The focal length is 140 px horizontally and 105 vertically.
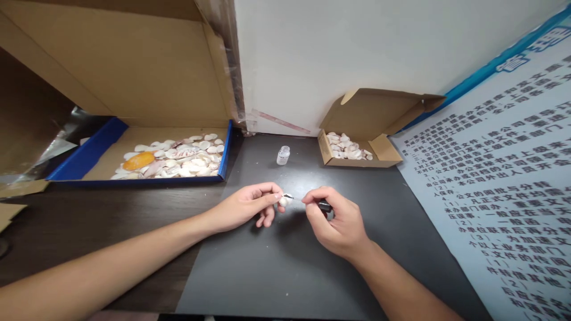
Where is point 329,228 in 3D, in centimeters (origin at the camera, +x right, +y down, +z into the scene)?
(5.5, 10.6, 16.1)

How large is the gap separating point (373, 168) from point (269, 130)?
29.3 centimetres

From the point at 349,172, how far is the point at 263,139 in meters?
0.241

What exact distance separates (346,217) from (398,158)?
0.285 m

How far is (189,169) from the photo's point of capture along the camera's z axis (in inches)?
10.19

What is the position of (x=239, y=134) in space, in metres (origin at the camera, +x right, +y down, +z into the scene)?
(-0.113, -0.086, 0.376)

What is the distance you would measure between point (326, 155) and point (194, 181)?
0.966 ft

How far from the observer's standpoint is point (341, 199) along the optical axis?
0.541 feet

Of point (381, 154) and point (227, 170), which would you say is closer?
point (227, 170)

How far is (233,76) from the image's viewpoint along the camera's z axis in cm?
24.9

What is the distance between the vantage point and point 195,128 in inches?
14.66

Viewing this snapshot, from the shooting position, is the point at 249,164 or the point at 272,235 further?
the point at 249,164

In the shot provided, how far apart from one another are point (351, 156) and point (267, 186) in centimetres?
23.4

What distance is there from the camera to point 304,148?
14.69 inches

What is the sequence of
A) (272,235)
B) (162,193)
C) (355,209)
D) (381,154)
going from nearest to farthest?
(355,209), (272,235), (162,193), (381,154)

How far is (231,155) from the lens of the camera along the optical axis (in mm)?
333

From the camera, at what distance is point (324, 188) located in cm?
17.1

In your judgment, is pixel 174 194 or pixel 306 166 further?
pixel 306 166

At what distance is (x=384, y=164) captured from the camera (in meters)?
0.353

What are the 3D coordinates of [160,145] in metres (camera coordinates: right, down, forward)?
(-0.274, -0.041, 0.317)

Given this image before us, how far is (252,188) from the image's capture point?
21.4 centimetres

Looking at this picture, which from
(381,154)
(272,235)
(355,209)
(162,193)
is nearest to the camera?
(355,209)

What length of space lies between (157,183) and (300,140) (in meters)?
0.342
